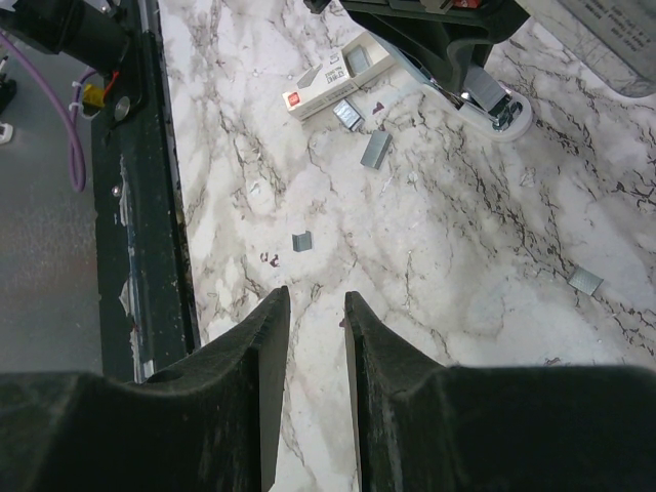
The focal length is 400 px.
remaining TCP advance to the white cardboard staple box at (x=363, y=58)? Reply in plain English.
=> The approach depth from the fingertips to the white cardboard staple box at (x=363, y=58) is about 211 mm.
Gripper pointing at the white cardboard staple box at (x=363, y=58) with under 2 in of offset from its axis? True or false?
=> true
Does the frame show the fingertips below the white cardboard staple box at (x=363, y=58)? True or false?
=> True.
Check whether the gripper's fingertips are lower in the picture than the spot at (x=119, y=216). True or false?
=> True.
